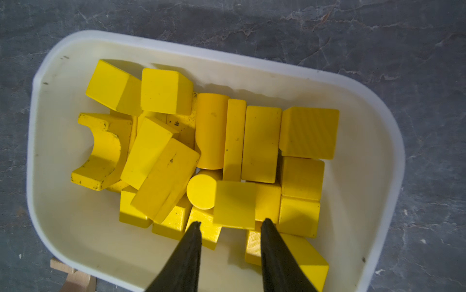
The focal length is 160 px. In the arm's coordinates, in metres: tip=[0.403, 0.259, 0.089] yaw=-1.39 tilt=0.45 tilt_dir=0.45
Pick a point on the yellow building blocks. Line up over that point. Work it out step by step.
Yellow building blocks: at (261, 144)
Spot straight below the gripper: (235, 210)
Offset right in the picture ≈ 0.020 m
Offset up in the picture ≈ 0.047 m
Picture right, in the arm's axes = (cos(yaw), sin(yaw)) = (cos(-1.39), sin(-1.39)) = (0.180, -0.984)
Picture up, in the arm's axes = (-sin(yaw), cos(yaw)) = (0.984, 0.180)
Move = offset right × picture right + offset up × picture up = 0.020 × (0.180, -0.984) + 0.047 × (0.984, 0.180) = (0.050, -0.011) m
New position = tip + move = (0.403, 0.259) + (0.050, -0.011) = (0.453, 0.248) m
Length of the move = √(0.050² + (-0.011)²) = 0.051 m
Lined up before the move (within 0.02 m)? 0.051 ≥ 0.02, so no
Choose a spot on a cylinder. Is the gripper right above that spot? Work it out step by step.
Cylinder: at (211, 132)
Spot straight below the gripper: (235, 210)
Offset right in the picture ≈ -0.022 m
Offset up in the picture ≈ 0.056 m
Picture right, in the arm's axes = (cos(yaw), sin(yaw)) = (cos(-1.39), sin(-1.39)) = (0.180, -0.984)
Picture up, in the arm's axes = (-sin(yaw), cos(yaw)) = (0.984, 0.180)
Move = offset right × picture right + offset up × picture up = -0.022 × (0.180, -0.984) + 0.056 × (0.984, 0.180) = (0.051, 0.032) m
New position = tip + move = (0.403, 0.259) + (0.051, 0.032) = (0.454, 0.291) m
Length of the move = √(0.051² + 0.032²) = 0.060 m
Lined up (within 0.02 m)? 0.060 ≥ 0.02, so no
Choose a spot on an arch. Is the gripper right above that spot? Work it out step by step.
Arch: at (106, 151)
Spot straight below the gripper: (235, 210)
Offset right in the picture ≈ -0.123 m
Offset up in the picture ≈ 0.039 m
Picture right, in the arm's axes = (cos(yaw), sin(yaw)) = (cos(-1.39), sin(-1.39)) = (0.180, -0.984)
Picture up, in the arm's axes = (-sin(yaw), cos(yaw)) = (0.984, 0.180)
Move = offset right × picture right + offset up × picture up = -0.123 × (0.180, -0.984) + 0.039 × (0.984, 0.180) = (0.016, 0.128) m
New position = tip + move = (0.403, 0.259) + (0.016, 0.128) = (0.419, 0.387) m
Length of the move = √(0.016² + 0.128²) = 0.129 m
Lined up (within 0.02 m)? 0.129 ≥ 0.02, so no
